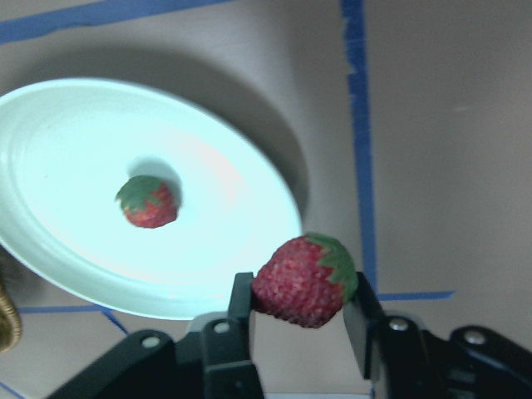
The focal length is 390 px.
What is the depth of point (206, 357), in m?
0.10
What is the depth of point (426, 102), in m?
0.19
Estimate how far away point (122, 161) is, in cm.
22.5
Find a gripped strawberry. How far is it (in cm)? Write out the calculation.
Location: (309, 278)
Opposite edges: (273, 315), (343, 245)
Span in pixels = sqrt((343 - 273)**2 + (315 - 245)**2) = 99 px
Real span ~ 3.4 cm
Depth = focal length * real span / span in pixels = 390 * 3.4 / 99 = 13.4 cm
